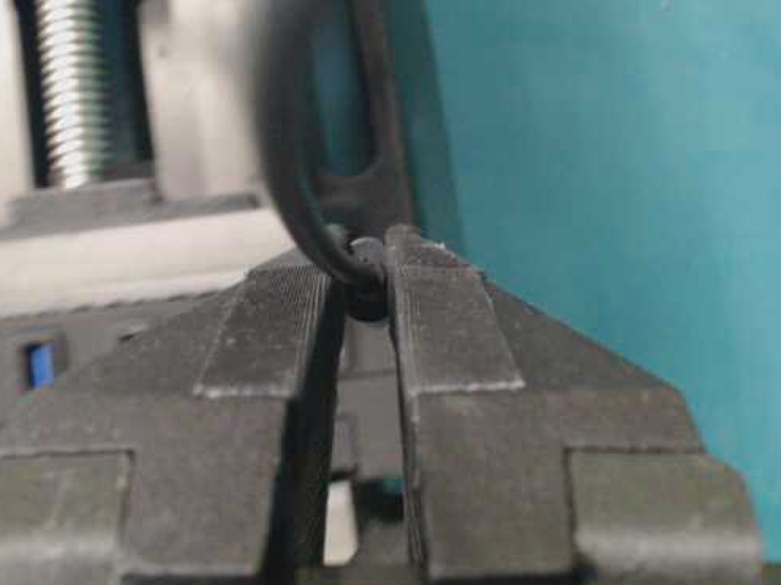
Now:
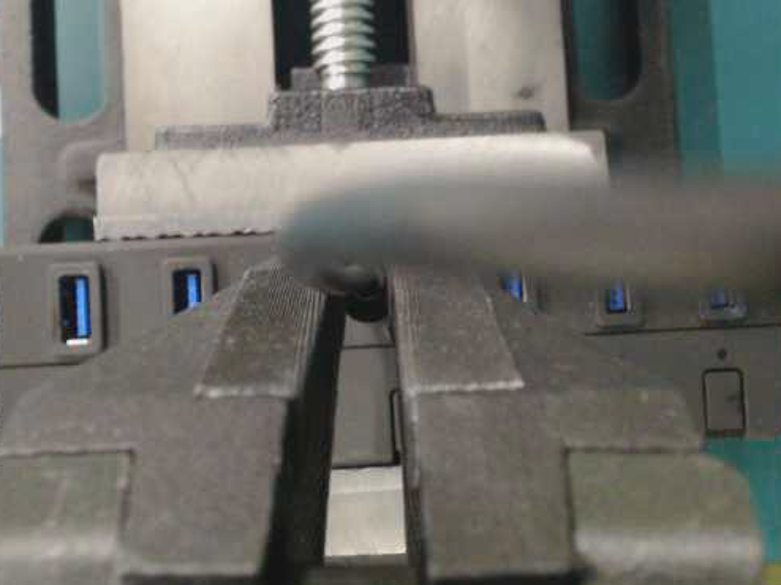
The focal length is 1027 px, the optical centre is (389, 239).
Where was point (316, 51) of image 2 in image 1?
[52, 156]
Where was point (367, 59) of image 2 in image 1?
[103, 159]
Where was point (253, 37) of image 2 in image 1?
[8, 146]
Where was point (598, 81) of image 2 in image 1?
[345, 161]
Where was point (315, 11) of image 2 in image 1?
[50, 121]
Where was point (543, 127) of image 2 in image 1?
[257, 205]
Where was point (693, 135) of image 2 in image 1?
[434, 202]
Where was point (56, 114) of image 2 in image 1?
out of view
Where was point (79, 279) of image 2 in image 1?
out of view
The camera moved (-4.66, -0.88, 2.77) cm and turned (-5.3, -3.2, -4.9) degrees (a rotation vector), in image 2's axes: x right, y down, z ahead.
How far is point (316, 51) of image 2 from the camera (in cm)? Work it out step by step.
Same point in image 1: (52, 156)
Lens distortion: small
With the camera's turn undone = (52, 156) rotated by (5.3, 3.2, 4.9) degrees = (123, 36)
Parallax in x = 123 - 316 = -193 px
Pixels from centre = 123 - 389 = -266 px
Depth = (focal length × move right - pixels from centre × move ahead) / parallax = (1027 × (-4.66) - (-266) × 2.77) / (-193) = (-4785.82 - (-736.82)) / (-193) = -4049 / (-193) = 21.0 cm
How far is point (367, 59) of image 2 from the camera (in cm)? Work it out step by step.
Same point in image 1: (103, 159)
Lens distortion: small
With the camera's turn undone = (103, 159) rotated by (5.3, 3.2, 4.9) degrees = (173, 43)
Parallax in x = 173 - 367 = -194 px
Pixels from centre = 173 - 389 = -216 px
Depth = (focal length × move right - pixels from centre × move ahead) / parallax = (1027 × (-4.66) - (-216) × 2.77) / (-194) = (-4785.82 - (-598.32)) / (-194) = -4187.5 / (-194) = 21.6 cm
